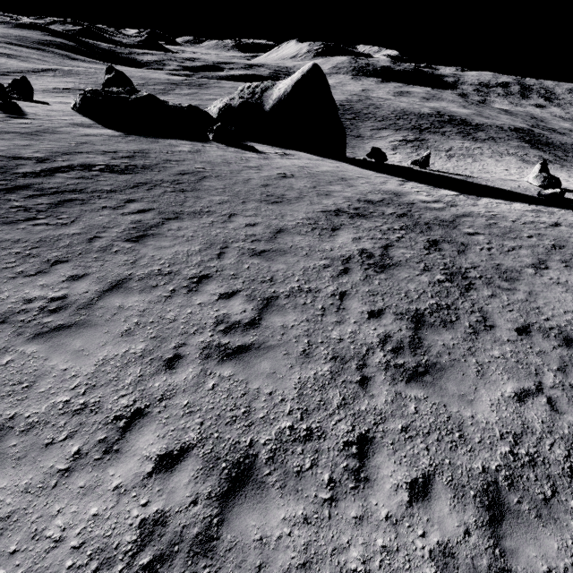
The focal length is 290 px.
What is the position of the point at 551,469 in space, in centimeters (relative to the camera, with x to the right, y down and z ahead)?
(475, 329, 515)

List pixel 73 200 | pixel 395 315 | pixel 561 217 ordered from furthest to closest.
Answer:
pixel 561 217, pixel 73 200, pixel 395 315

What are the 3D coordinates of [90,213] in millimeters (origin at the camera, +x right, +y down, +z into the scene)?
(-7095, -2646, 10391)

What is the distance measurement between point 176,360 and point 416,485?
502 centimetres

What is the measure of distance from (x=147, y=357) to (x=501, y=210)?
18295mm

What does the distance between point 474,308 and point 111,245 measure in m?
11.3

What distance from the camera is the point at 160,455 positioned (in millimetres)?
4711

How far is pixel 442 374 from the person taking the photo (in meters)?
6.55

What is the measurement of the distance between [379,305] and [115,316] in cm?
689

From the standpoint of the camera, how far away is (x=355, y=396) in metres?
5.91

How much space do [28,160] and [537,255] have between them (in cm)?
2252

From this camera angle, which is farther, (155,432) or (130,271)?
(130,271)

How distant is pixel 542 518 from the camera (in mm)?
4547

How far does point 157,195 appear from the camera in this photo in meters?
12.0

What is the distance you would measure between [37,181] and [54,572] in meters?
13.6

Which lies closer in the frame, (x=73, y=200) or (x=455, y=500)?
(x=455, y=500)

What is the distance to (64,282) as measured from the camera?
7.61 meters

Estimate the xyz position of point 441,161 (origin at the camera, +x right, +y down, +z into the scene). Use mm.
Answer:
(23212, -18664, 42812)

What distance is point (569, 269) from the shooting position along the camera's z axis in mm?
10891

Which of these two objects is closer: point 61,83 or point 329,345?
point 329,345

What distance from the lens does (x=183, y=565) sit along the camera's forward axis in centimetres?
374

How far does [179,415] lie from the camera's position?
5.24 meters

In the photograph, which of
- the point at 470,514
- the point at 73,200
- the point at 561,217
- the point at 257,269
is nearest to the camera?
the point at 470,514
